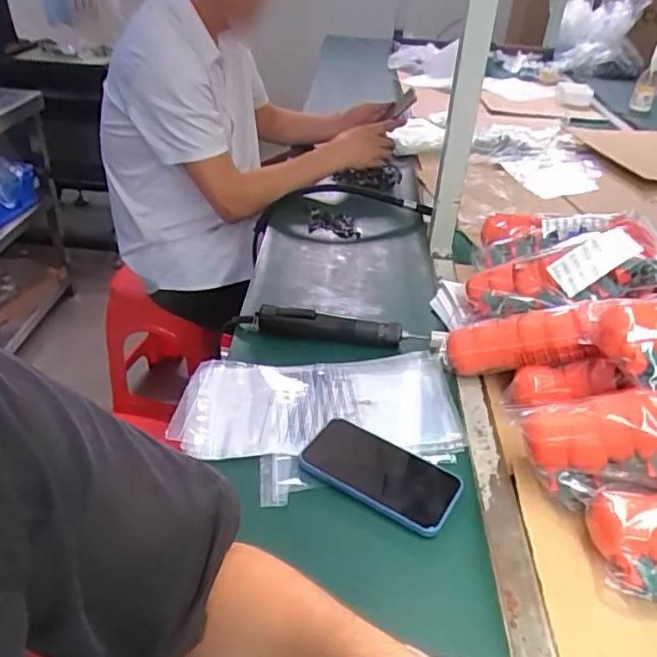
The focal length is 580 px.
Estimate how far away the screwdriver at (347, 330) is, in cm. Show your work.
Edges: (234, 317), (445, 339)
Actual size across the view ≈ 29.0 cm
Size in pixels = √((445 - 234)² + (339 - 317)²) = 212 px
Distance from the camera = focal length · actual size / size in pixels = 580 · 29.0 / 212 = 79.3 cm
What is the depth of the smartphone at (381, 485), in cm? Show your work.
Edges: (314, 438), (450, 514)
Actual size across the view ≈ 16.2 cm
Size in pixels = √((450 - 314)² + (514 - 438)²) = 156 px
Distance from the camera = focal length · actual size / size in pixels = 580 · 16.2 / 156 = 60.2 cm
